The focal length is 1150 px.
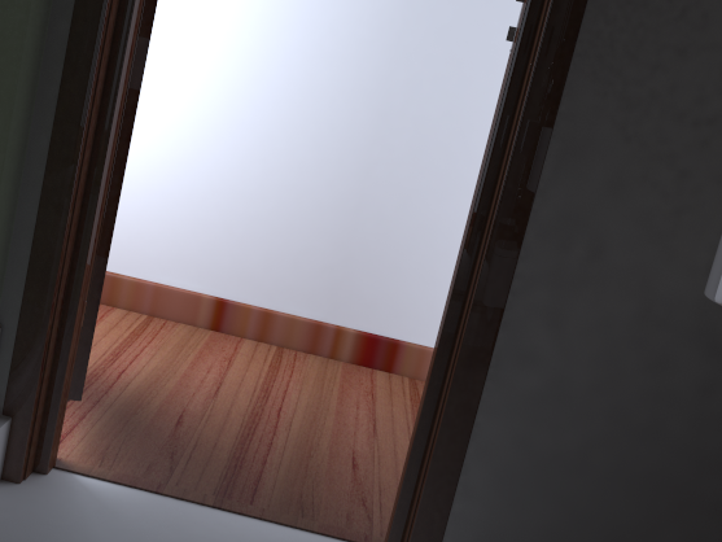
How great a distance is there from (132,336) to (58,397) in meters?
1.20

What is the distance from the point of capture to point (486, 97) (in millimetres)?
3594

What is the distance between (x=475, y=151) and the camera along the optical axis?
3619mm

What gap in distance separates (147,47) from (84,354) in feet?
2.05

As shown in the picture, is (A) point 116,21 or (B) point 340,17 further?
(B) point 340,17

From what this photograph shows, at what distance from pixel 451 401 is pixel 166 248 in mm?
1786

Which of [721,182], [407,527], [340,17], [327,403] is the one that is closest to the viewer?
[721,182]

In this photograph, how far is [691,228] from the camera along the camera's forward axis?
2059 mm

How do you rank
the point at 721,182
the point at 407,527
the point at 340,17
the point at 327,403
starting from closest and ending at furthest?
the point at 721,182 < the point at 407,527 < the point at 327,403 < the point at 340,17

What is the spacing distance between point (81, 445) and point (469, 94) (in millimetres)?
1753

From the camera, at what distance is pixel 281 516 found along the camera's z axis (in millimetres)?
2317

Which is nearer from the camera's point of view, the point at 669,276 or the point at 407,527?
the point at 669,276

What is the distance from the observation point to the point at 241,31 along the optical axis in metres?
3.57

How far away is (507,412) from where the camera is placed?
212cm

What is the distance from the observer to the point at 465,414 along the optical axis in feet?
6.94

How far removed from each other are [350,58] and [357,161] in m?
0.31

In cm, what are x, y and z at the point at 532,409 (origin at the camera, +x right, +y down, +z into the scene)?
(31, 25, 211)

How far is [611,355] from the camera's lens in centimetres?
209

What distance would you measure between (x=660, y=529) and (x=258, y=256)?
72.6 inches

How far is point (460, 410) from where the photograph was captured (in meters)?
2.12

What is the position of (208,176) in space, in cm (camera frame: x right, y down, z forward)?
(-49, -30, 365)

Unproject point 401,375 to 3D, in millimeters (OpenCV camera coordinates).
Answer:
(127, 335, 3713)

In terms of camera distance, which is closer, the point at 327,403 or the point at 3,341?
the point at 3,341
